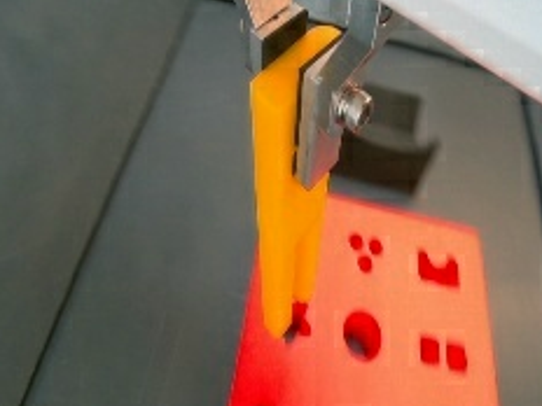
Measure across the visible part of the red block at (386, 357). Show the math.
Real size ≈ 22.9 cm
Opposite edges: (239, 357), (491, 357)
Size in the image = 491 - 239 = 252 px
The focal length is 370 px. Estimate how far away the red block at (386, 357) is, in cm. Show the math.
Distance = focal length · real size / size in the image = 370 · 22.9 / 252 = 33.6 cm
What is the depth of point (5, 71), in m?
0.353
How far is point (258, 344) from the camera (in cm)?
32.3
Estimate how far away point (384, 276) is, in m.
0.359
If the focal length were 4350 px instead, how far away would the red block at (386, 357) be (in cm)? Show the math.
Distance = focal length · real size / size in the image = 4350 · 22.9 / 252 = 395.3 cm
